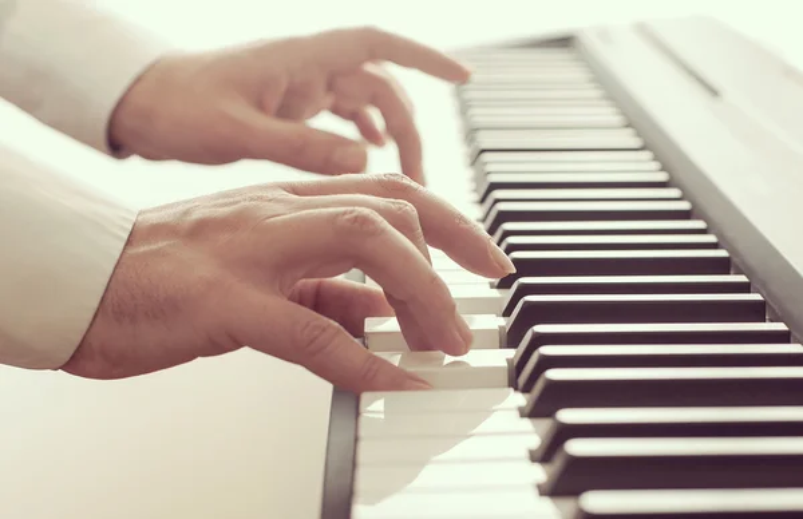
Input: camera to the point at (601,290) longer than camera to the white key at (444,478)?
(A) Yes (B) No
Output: (A) Yes
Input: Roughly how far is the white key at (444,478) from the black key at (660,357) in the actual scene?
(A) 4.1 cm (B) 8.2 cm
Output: (B) 8.2 cm
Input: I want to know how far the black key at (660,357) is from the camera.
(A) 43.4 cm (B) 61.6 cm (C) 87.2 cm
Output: (A) 43.4 cm
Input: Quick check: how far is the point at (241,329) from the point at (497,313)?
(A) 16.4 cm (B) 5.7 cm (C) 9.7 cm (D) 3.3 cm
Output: (C) 9.7 cm
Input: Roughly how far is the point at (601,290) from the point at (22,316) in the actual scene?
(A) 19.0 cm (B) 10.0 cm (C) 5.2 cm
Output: (A) 19.0 cm
